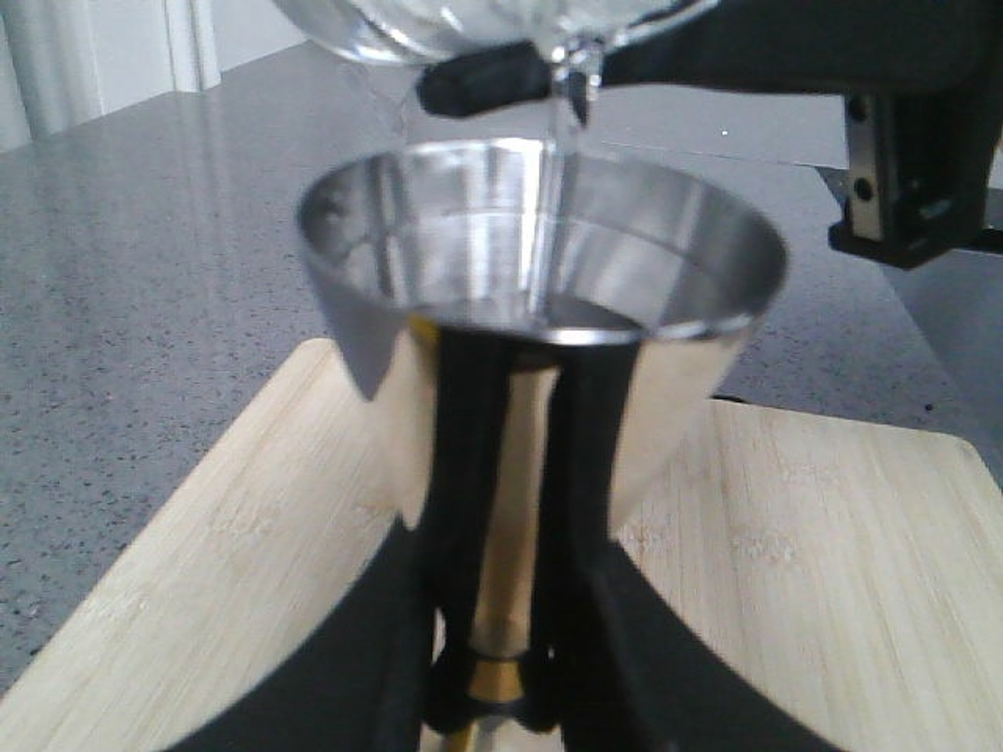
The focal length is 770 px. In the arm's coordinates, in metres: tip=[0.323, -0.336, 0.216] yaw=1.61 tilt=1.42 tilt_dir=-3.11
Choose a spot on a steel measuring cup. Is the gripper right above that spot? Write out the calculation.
Steel measuring cup: pixel (539, 298)
Going straight down, the gripper lands at: (499, 564)
Gap right in the image ≈ 0.004 m
Gap up in the image ≈ -0.001 m
Image right, in the arm's axes = (cos(yaw), sin(yaw)) = (cos(1.61), sin(1.61)) = (-0.039, 0.999)
Image up, in the arm's axes = (-sin(yaw), cos(yaw)) = (-0.999, -0.039)
Move = gap right × image right + gap up × image up = 0.004 × (-0.039, 0.999) + (-0.001) × (-0.999, -0.039) = (0.001, 0.004) m
New position = tip + move = (0.323, -0.336) + (0.001, 0.004) = (0.324, -0.332) m
Distance to move = √(0.001² + 0.004²) = 0.004 m
Lined up (within 0.02 m)? 0.004 < 0.02, so yes
